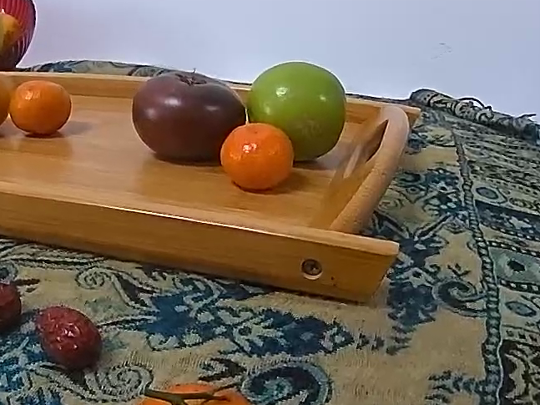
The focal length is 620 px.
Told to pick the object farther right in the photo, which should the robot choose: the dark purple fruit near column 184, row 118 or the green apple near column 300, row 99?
the green apple
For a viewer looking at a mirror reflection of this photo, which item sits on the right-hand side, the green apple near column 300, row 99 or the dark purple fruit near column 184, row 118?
the dark purple fruit
